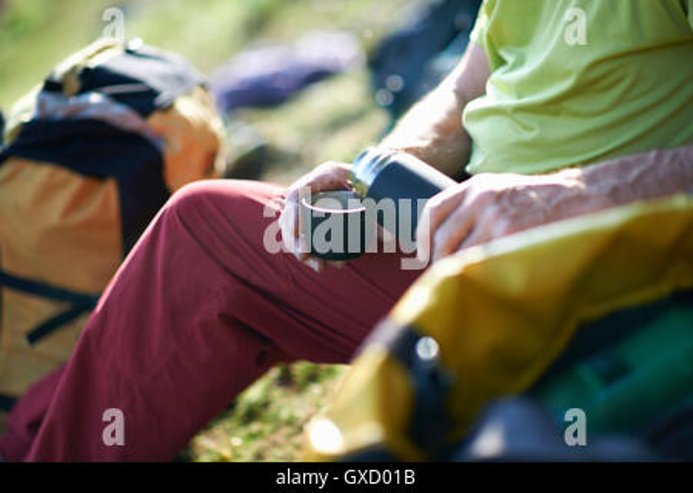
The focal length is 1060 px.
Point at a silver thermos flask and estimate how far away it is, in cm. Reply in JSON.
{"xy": [398, 185], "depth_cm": 126.2}
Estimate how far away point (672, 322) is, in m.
1.002
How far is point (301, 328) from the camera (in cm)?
142.0
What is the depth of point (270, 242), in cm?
141.2
